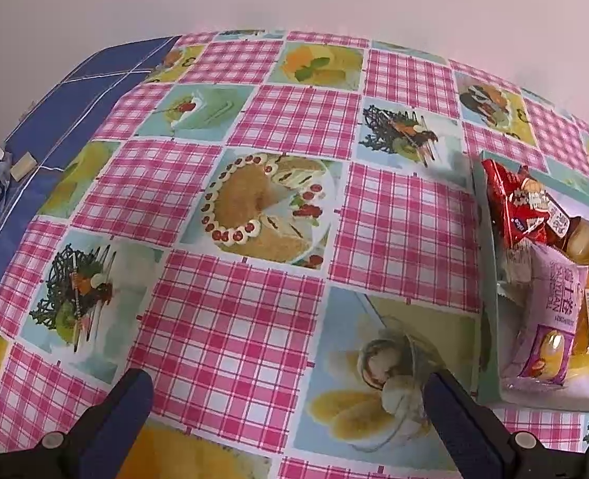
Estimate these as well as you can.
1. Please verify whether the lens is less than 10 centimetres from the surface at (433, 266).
no
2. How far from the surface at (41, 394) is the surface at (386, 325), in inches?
about 10.7 inches
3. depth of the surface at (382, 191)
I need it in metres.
about 0.273 metres
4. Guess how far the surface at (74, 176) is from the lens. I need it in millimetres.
about 297 millimetres
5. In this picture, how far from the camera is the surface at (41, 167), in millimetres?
about 316 millimetres
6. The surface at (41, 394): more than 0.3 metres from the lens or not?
no
